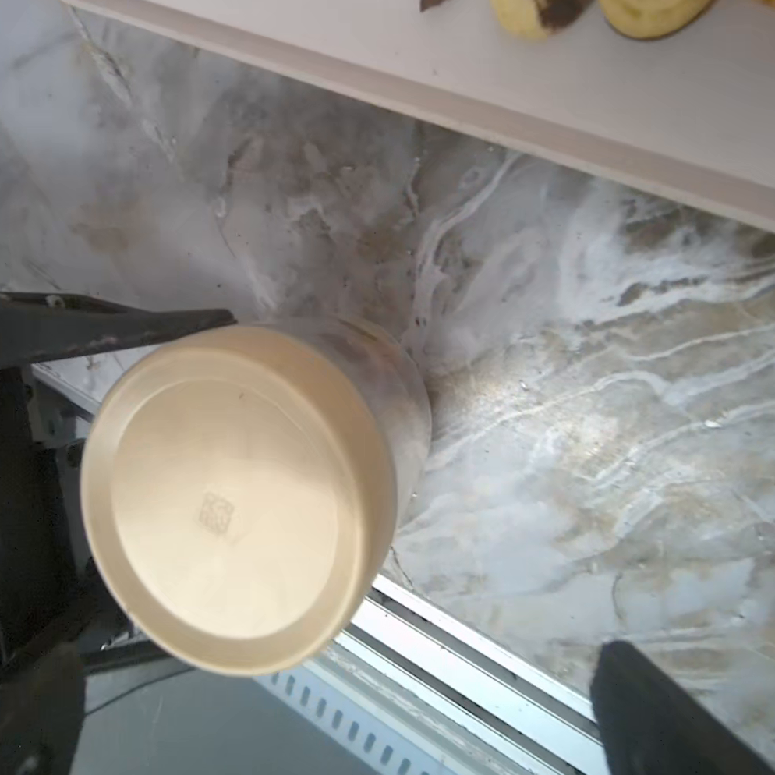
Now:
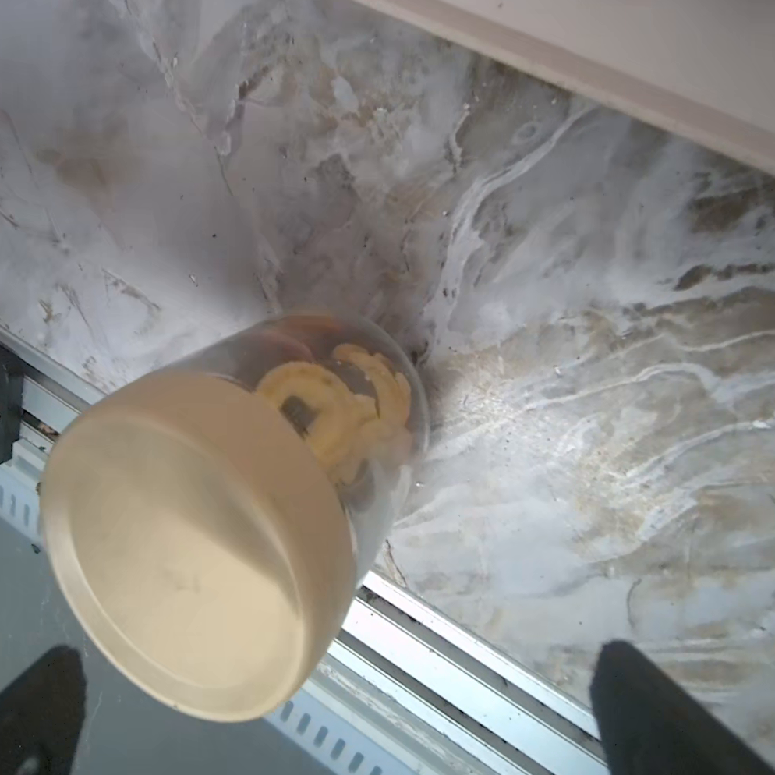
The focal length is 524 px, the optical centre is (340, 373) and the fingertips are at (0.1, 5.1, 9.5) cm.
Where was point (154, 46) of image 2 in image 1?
[156, 130]
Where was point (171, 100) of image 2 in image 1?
[173, 174]
